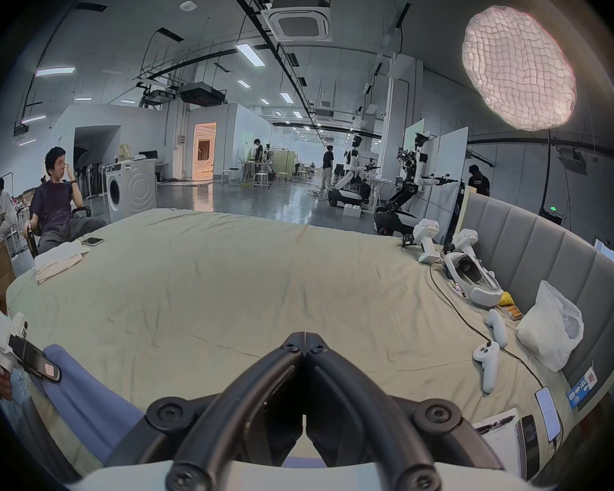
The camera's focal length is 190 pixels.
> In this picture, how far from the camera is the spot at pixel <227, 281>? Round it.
Roughly 46 centimeters
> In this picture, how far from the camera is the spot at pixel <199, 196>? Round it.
Roughly 394 centimeters
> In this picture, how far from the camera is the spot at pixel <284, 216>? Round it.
Roughly 303 centimeters
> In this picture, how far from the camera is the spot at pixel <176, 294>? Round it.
Roughly 38 centimeters
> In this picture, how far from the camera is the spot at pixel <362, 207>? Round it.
Roughly 394 centimeters
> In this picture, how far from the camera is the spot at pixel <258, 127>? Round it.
Roughly 636 centimeters
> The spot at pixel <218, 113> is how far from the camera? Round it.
Roughly 557 centimeters
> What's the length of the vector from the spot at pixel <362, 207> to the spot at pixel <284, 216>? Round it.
Roughly 180 centimeters
